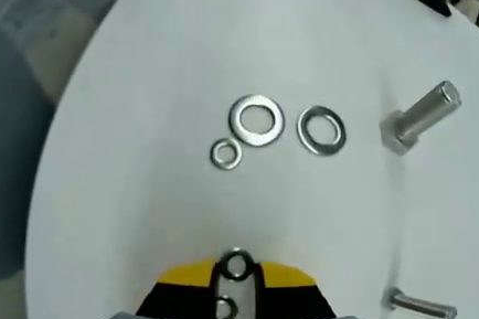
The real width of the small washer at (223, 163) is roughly 1.9cm.
